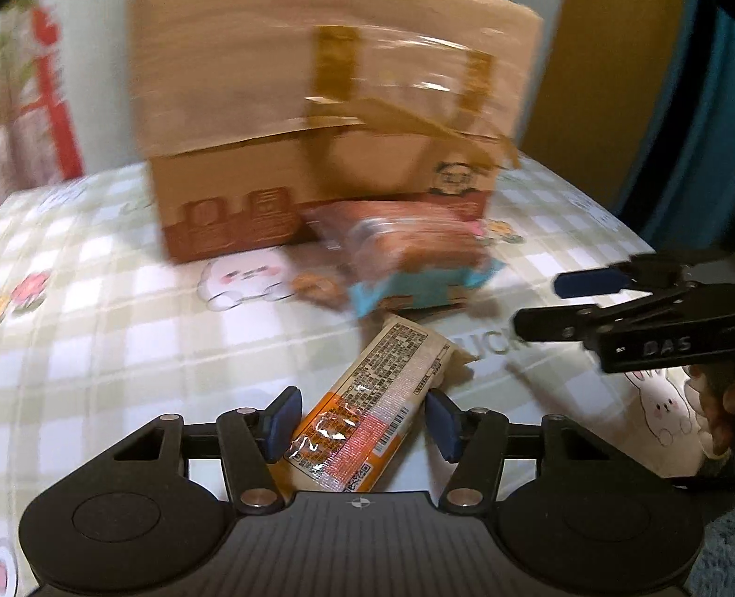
What's the extra depth of the surface at 83,410 beyond the surface at 215,432? No need to be exact. Say it as you would aloud. Answer: five centimetres
Relative to the camera, is the surface at 311,586 nearer than the surface at 320,18? True or false? Answer: true
closer one? the surface at 545,133 / the surface at 521,382 Answer: the surface at 521,382
Does the surface at 519,50 lie beyond 9 centimetres of the camera? True or false? Answer: true
